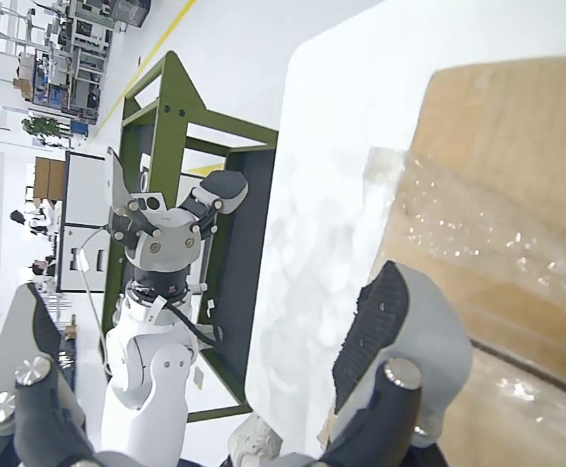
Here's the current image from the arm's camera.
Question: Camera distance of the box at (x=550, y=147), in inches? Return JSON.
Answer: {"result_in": 5.4}

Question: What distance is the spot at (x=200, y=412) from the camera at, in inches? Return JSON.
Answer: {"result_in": 26.8}

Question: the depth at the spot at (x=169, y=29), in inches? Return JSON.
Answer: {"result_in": 118.9}

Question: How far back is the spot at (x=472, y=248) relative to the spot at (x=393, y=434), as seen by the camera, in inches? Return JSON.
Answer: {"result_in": 3.5}

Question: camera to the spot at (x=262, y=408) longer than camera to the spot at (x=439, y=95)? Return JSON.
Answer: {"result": true}

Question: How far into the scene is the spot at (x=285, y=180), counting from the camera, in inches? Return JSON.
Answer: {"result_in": 20.3}

